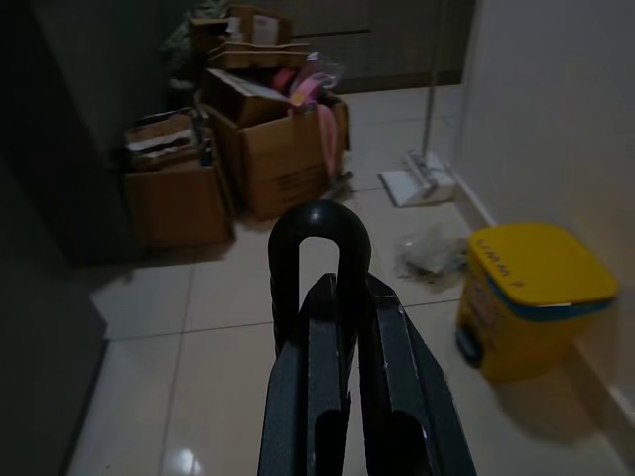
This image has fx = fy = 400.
What is the distance between the camera and the spot at pixel (121, 439)?
A) 226 mm
B) 351 mm
C) 846 mm
D) 545 mm
-> C
Between the spot at pixel (336, 159) and the spot at pixel (535, 302), which is at greater depth?
A) the spot at pixel (535, 302)
B) the spot at pixel (336, 159)
-> B
Say the depth of the spot at pixel (448, 303).
A) 3866 mm
B) 555 mm
C) 2025 mm
D) 1060 mm
-> D
Okay, the spot at pixel (600, 262) versus the spot at pixel (190, 161): which one's closer to the camera?
A) the spot at pixel (600, 262)
B) the spot at pixel (190, 161)
-> A
From this vantage point, how far off is the spot at pixel (492, 19)?
A) 1038 mm
B) 1729 mm
-> A
